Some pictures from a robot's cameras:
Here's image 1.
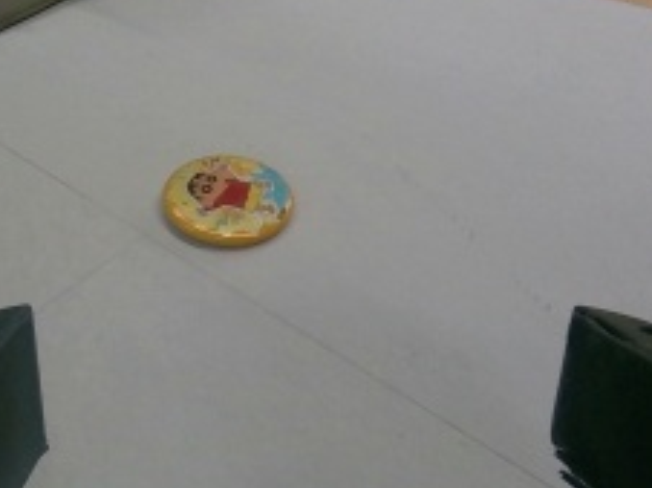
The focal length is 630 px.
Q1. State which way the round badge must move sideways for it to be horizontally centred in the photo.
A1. right

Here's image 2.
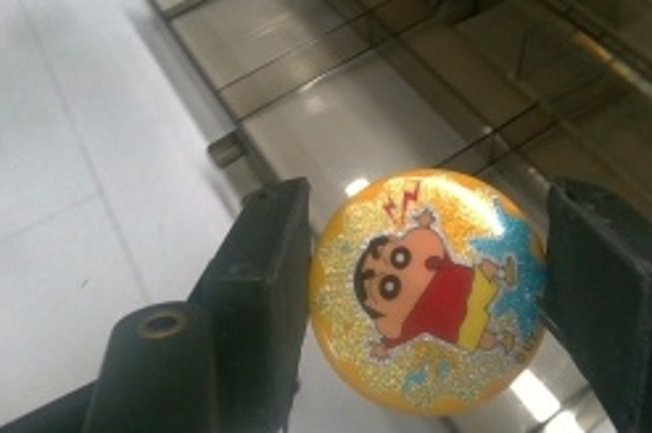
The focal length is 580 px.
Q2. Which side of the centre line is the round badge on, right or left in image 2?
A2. right

